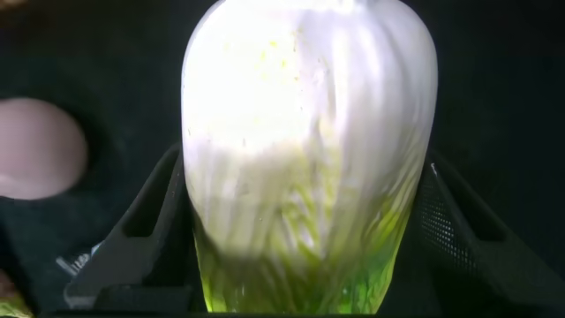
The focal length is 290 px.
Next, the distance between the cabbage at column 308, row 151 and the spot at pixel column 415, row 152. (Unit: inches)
Roughly 1.4 inches.
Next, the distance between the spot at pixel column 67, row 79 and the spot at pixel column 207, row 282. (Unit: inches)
Roughly 7.6 inches.
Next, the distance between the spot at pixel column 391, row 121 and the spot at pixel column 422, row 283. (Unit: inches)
Roughly 7.5 inches.
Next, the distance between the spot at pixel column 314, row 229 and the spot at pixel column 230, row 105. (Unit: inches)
Roughly 1.6 inches.
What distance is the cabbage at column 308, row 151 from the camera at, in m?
About 0.075 metres.
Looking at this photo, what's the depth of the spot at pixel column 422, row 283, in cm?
Close to 21.8 centimetres.
